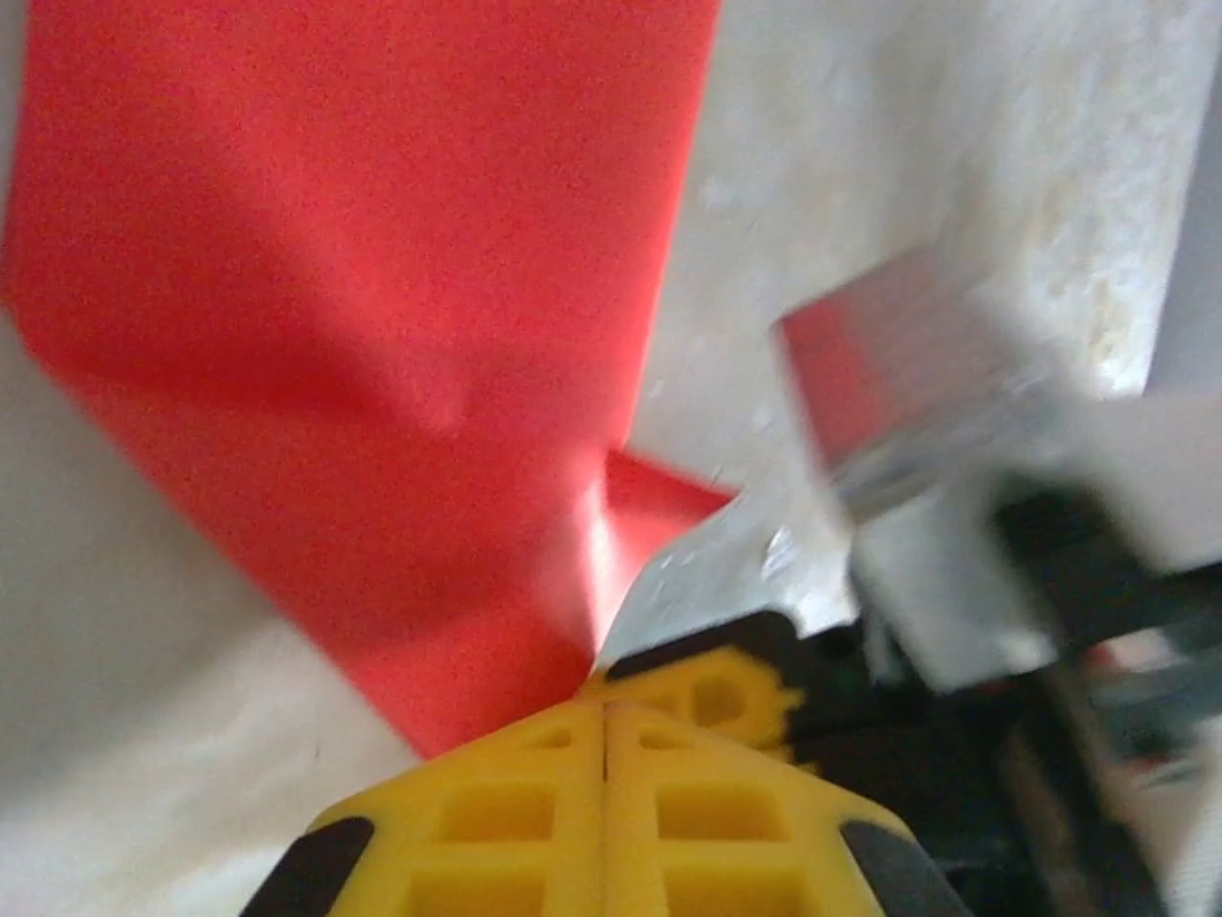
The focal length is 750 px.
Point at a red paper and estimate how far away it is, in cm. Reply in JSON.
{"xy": [337, 249], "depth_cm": 9.9}
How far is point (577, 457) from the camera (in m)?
0.14
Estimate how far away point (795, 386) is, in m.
0.09
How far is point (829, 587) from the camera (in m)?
0.23
